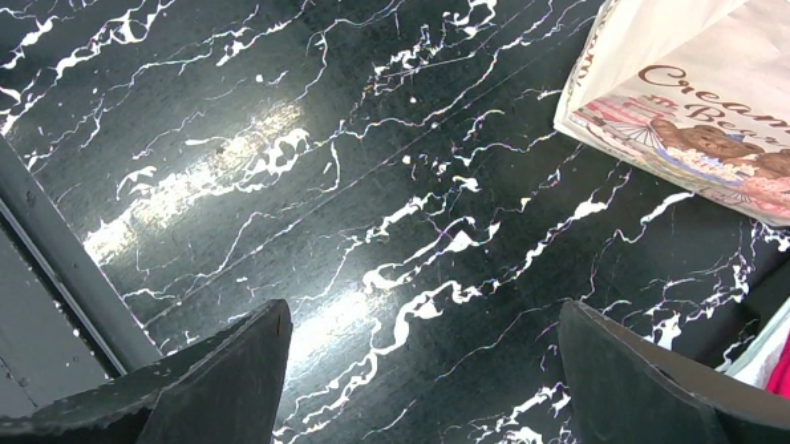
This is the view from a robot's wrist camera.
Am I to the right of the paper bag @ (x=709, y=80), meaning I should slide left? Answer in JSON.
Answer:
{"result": false}
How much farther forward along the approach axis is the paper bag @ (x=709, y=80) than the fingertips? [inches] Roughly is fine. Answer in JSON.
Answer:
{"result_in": 5}
